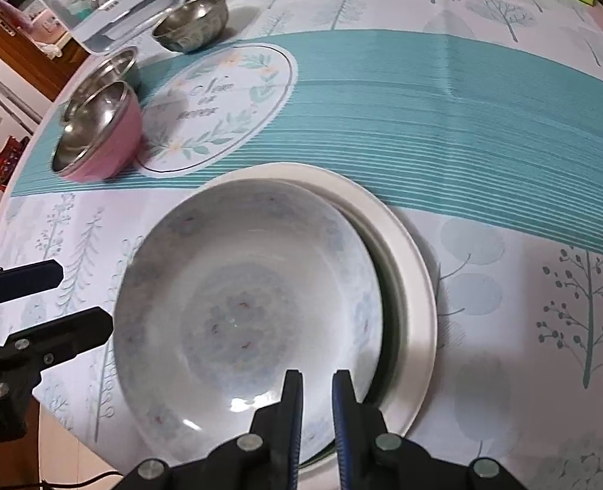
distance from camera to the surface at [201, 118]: 12.0 inches
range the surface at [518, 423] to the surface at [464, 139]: 7.9 inches
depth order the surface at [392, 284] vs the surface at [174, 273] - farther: the surface at [174, 273]
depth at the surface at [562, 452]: 4.6 inches
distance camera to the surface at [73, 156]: 11.6 inches
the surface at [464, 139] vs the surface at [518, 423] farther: the surface at [464, 139]
